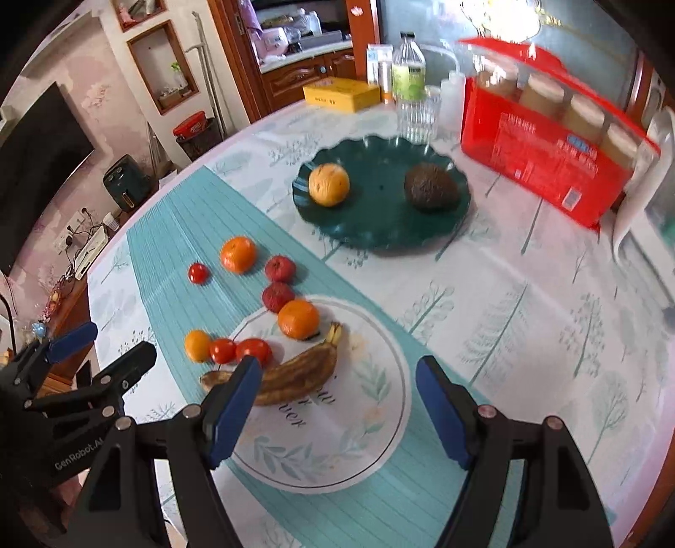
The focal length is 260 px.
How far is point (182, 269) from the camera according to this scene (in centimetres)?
32.5

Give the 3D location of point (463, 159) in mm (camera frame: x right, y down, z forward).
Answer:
(214, -225, 365)

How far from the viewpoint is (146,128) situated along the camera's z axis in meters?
1.01

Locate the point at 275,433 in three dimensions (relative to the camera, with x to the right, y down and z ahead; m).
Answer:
(-0.060, 0.137, 0.214)

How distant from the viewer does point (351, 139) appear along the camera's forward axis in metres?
0.38

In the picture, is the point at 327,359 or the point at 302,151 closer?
the point at 327,359

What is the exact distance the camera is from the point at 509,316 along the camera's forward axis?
0.24 meters

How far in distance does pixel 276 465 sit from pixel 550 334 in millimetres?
321

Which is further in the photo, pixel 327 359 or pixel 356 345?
pixel 356 345

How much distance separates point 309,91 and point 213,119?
38.16 inches

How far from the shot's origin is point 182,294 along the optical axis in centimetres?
30.4

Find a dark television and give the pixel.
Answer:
(38,169)

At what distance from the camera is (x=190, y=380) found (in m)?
0.25

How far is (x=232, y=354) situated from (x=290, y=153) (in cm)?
36.4

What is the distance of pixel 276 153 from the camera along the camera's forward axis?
0.43 meters

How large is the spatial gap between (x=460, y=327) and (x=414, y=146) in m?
0.29

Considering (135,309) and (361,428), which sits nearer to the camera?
(361,428)

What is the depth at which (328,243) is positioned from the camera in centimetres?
30.9
